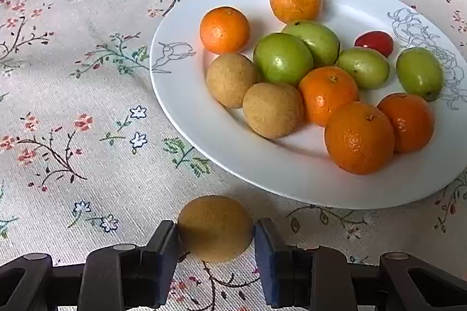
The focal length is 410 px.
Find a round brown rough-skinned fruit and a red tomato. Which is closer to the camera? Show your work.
Round brown rough-skinned fruit: pixel (217, 231), depth ≈ 14.4 cm
Red tomato: pixel (378, 40), depth ≈ 23.6 cm
Depths: 14.4 < 23.6
Closer to the camera: round brown rough-skinned fruit
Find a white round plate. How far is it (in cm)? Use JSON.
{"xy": [293, 167], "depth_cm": 18.3}
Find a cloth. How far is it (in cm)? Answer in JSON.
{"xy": [16, 132], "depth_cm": 20.8}
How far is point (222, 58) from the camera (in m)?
0.21
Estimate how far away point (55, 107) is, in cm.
21.8
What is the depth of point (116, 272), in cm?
8.9
